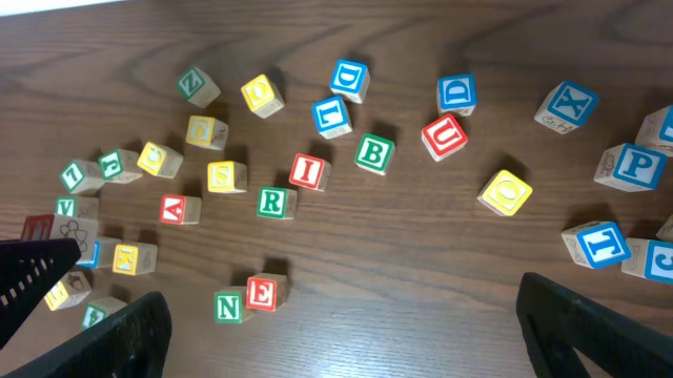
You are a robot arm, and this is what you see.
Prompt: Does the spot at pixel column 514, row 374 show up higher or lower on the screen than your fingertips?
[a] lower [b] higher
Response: a

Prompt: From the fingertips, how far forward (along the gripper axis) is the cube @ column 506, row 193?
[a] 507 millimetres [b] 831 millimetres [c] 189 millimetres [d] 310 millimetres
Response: c

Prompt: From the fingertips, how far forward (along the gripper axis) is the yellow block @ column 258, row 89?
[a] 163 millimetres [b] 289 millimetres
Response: b

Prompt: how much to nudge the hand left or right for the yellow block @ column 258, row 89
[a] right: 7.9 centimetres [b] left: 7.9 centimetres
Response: b

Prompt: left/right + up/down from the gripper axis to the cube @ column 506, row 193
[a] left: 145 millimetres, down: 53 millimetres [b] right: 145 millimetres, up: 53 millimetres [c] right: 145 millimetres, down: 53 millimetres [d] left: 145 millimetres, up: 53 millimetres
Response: c

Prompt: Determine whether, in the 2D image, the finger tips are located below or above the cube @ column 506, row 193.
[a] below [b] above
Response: a

